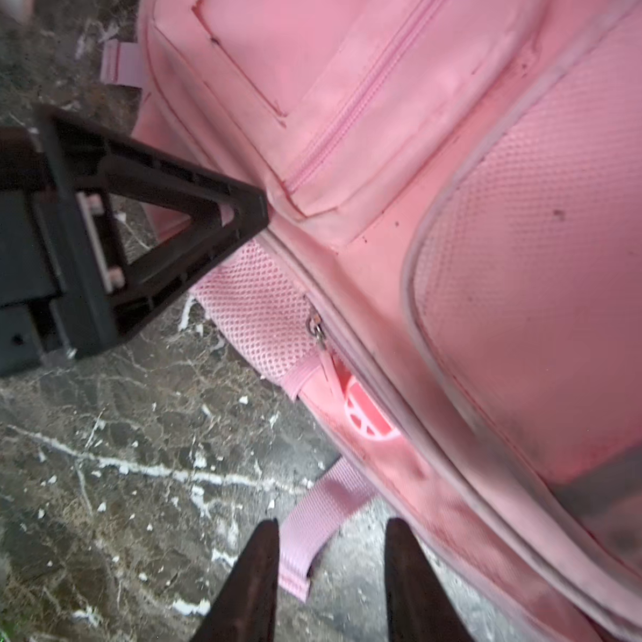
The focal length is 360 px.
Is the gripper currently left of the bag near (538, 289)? yes
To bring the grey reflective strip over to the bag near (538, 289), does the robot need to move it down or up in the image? up
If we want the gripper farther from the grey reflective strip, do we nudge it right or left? left
